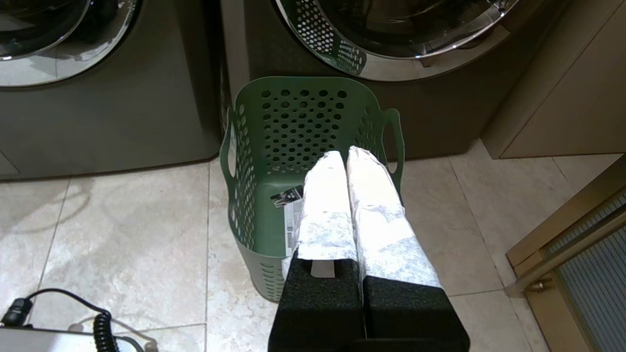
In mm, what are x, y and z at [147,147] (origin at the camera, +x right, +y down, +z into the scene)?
(-400, -68, 882)

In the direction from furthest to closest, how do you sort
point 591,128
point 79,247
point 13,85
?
1. point 591,128
2. point 79,247
3. point 13,85

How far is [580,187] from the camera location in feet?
3.35

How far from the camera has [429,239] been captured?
0.90 meters

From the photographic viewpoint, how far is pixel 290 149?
2.921 ft

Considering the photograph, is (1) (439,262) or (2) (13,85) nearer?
(2) (13,85)

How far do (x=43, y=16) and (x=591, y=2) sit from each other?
98.7cm

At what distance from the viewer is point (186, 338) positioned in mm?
727

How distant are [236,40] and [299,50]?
4.65 inches

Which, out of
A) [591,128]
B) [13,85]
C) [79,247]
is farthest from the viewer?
[591,128]

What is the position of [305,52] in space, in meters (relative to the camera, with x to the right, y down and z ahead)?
(-0.014, -0.237, 0.703)

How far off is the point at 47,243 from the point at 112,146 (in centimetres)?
26.2

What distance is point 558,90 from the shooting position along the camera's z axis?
0.83 m

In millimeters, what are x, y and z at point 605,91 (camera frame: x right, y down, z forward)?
(692, -201, 850)

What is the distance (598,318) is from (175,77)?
3.051 feet

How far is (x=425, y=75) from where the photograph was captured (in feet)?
2.50

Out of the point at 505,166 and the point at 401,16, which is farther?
the point at 505,166

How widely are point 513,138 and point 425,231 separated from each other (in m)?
0.35

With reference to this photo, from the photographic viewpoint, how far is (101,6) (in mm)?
599

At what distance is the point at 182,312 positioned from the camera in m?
0.76

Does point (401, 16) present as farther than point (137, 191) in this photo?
No

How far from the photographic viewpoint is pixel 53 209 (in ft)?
2.86

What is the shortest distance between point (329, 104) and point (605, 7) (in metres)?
0.55
